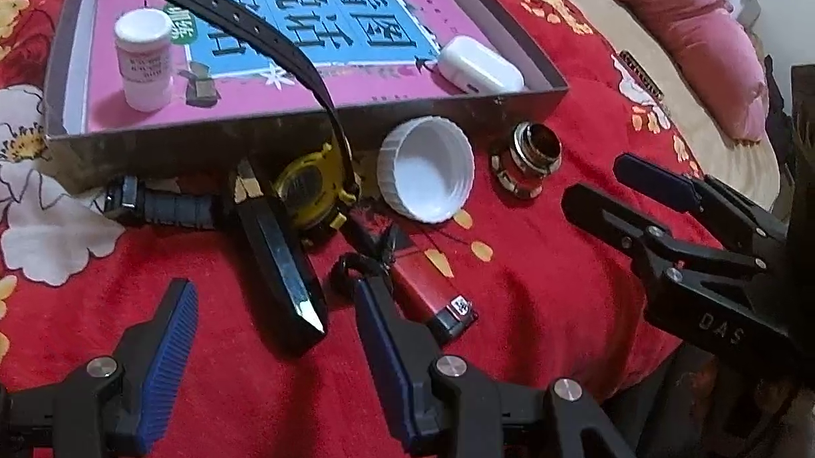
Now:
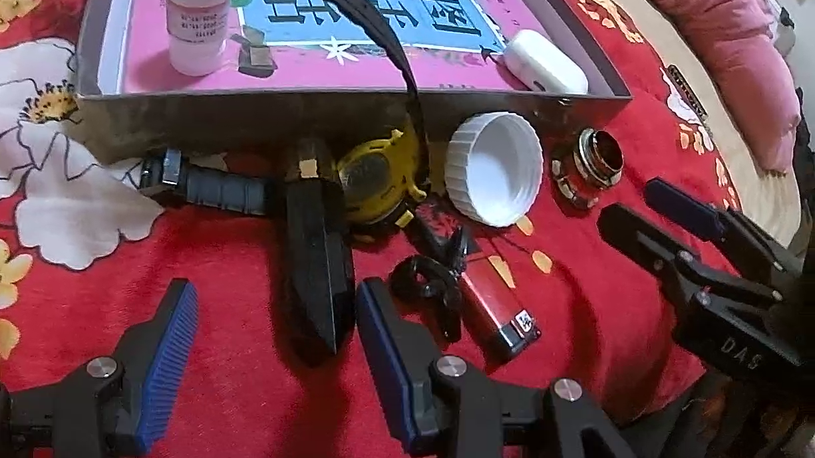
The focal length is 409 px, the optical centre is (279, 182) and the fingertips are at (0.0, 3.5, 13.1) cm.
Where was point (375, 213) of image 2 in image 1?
[310, 219]
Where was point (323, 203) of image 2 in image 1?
[272, 214]
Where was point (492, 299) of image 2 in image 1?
[427, 288]
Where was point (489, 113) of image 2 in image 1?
[415, 119]
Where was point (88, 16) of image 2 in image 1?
[51, 65]
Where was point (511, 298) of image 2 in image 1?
[447, 285]
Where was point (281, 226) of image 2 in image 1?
[238, 236]
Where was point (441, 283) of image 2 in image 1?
[378, 277]
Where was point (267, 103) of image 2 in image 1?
[211, 131]
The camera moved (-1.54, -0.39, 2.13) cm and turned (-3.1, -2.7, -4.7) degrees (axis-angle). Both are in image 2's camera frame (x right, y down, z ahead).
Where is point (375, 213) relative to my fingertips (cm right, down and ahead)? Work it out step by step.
Same point in image 1: (310, 219)
Lens distortion: small
With the camera's turn undone = (310, 219) rotated by (3.1, 2.7, 4.7) degrees = (327, 200)
Shift in x = 327 - 375 = -48 px
Pixels from centre = 327 - 279 = 48 px
Depth = (focal length * move right - pixels from centre * move ahead) / shift = (409 * (-1.54) - 48 * 2.13) / (-48) = (-629.86 - 102.24) / (-48) = -732.1 / (-48) = 15.3 cm
Right of the camera = (x - centre x) * depth / focal length = (375 - 279) * 15.3 / 409 = 3.6 cm
Down from the camera = (y - centre y) * depth / focal length = (213 - 182) * 15.3 / 409 = 1.2 cm
Offset = (right, down, depth) - fingertips = (3.6, 1.2, 15.3) - (0.0, 3.5, 13.1) = (3.6, -2.3, 2.2) cm
Between the fingers? no
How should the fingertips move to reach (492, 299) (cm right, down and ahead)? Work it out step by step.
Same point in image 1: (427, 288)
Lens distortion: too large to triangulate
Depth ~ 13.4 cm
Right of the camera ~ 8.0 cm
Down from the camera ~ 4.4 cm
Offset = (right, down, depth) - fingertips = (8.0, 4.4, 13.4) - (0.0, 3.5, 13.1) = (8.0, 0.9, 0.3) cm
Between the fingers? no
